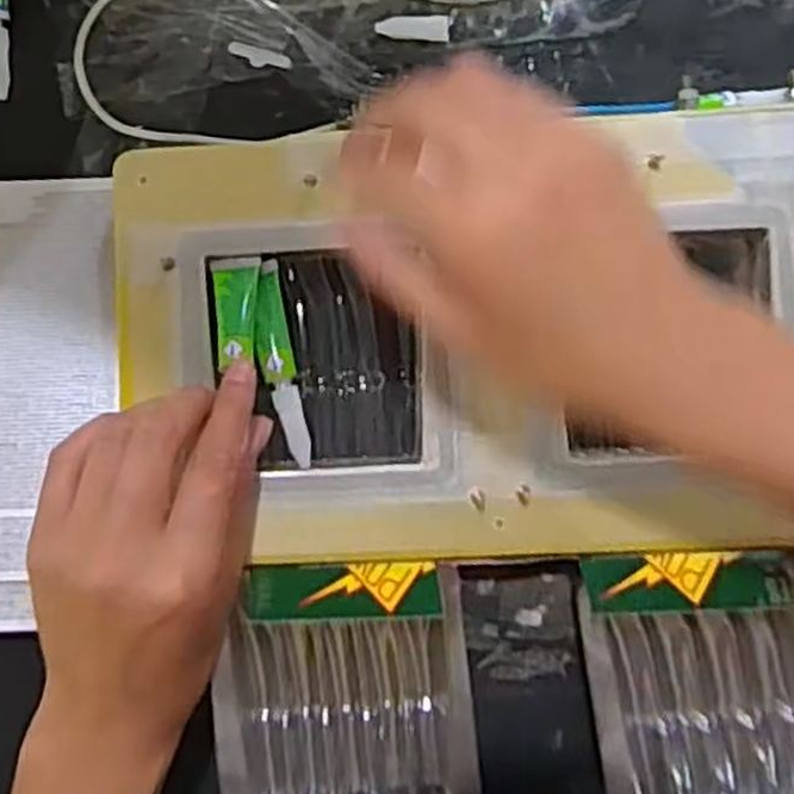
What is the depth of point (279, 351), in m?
0.369
